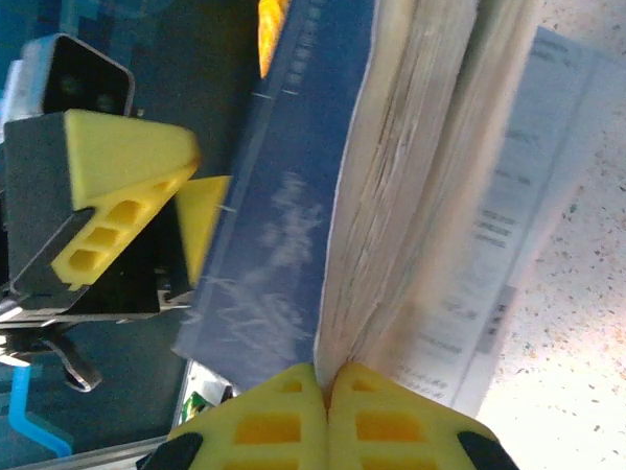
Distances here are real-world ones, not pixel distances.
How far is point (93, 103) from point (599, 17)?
0.288 m

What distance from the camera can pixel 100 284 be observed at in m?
0.174

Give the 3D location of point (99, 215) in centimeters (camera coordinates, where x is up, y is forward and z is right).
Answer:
(0.6, 12.6, -6.5)

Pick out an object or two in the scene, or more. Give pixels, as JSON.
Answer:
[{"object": "paper block", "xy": [426, 169]}]

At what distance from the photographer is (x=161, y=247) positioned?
0.208 meters

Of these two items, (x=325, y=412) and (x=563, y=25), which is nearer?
(x=325, y=412)

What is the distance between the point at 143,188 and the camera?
0.128 m

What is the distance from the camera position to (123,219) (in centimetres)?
13.4

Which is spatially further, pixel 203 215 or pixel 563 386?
pixel 563 386

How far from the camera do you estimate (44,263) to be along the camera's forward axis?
0.127 meters

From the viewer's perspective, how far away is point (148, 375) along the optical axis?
2.199ft

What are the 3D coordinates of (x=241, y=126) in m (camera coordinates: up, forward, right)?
(0.160, 0.608, -0.105)

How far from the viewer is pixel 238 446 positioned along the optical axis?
2.38 inches

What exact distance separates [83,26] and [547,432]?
58.4 centimetres

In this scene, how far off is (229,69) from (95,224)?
49.8 centimetres

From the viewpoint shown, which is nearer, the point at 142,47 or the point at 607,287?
the point at 607,287

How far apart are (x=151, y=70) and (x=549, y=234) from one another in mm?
489

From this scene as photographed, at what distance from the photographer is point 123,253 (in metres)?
0.191
